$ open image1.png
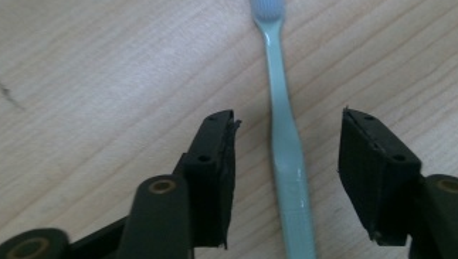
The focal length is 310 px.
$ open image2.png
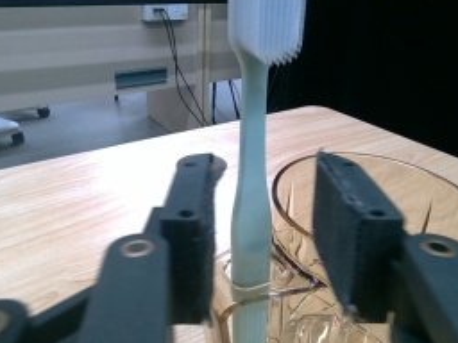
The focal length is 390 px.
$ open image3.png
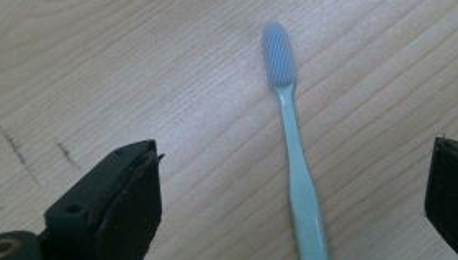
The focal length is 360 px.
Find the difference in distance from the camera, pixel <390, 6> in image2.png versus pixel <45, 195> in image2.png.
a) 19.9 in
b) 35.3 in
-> b)
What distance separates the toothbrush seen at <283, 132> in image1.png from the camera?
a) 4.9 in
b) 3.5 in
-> a)
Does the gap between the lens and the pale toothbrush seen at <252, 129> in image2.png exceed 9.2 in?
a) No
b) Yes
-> a)
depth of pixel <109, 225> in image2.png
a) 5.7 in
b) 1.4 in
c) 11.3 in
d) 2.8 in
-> c)
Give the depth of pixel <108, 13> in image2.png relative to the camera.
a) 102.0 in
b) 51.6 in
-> b)
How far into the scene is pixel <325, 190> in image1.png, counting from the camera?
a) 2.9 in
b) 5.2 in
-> b)
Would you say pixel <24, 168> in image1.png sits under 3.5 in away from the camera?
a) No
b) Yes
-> a)
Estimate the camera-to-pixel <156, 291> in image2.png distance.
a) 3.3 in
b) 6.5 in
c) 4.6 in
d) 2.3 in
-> d)
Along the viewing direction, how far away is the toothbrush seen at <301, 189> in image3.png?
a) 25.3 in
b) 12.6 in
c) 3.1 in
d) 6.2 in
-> d)
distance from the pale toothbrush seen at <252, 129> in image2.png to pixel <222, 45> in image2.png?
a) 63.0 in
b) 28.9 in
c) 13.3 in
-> a)
